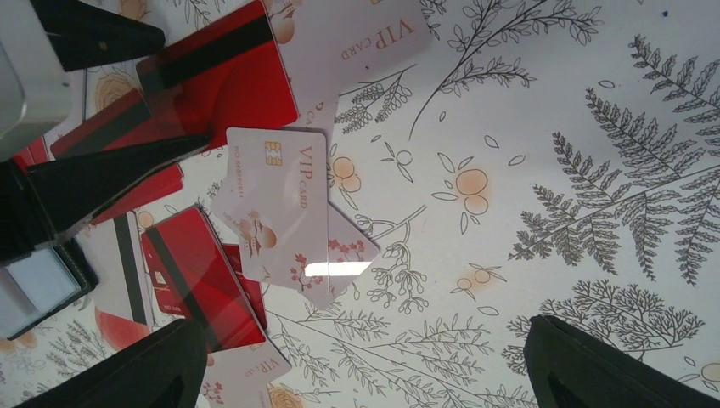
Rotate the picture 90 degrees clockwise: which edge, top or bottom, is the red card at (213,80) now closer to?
top

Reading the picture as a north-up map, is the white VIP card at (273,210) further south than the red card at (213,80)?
yes

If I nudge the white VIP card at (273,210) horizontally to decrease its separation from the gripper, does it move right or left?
right

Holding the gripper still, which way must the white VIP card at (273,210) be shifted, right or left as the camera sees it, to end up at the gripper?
right

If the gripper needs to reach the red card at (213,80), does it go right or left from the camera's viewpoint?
left

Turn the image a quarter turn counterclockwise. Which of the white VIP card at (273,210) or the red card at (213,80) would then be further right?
the white VIP card

